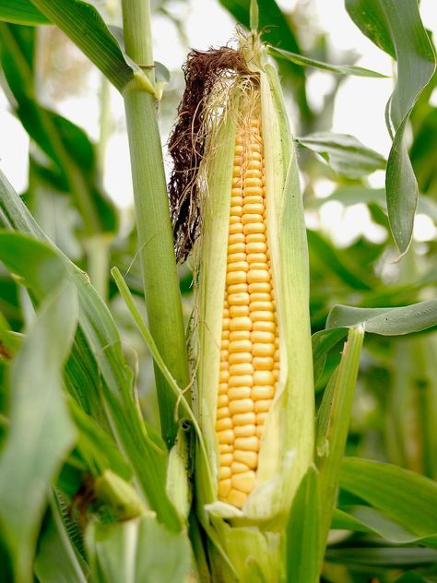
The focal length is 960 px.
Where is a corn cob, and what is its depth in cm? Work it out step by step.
Position in the image: (243, 303)
Edge pixels: (232, 52), (251, 579)
Span in pixels = sqrt((251 - 232)**2 + (579 - 52)**2) = 527 px
Real span ~ 24.0 cm
Depth = focal length * real span / span in pixels = 960 * 24.0 / 527 = 43.7 cm
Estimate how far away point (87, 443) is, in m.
0.37
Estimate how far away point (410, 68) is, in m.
0.46
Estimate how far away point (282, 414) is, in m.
0.41
